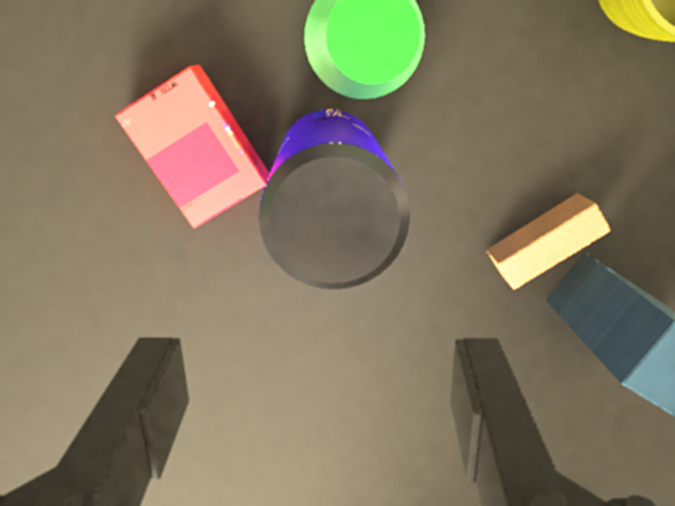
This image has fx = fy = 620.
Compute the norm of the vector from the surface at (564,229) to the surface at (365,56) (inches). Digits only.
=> 7
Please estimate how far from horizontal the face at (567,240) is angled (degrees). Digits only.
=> 0
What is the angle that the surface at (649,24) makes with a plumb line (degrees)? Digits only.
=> 0
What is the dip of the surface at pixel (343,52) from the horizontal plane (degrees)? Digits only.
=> 0
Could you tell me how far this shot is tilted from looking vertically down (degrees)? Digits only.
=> 18
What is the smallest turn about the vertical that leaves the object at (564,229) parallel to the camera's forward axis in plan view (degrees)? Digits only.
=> 61
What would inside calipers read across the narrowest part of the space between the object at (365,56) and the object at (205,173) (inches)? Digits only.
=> 2
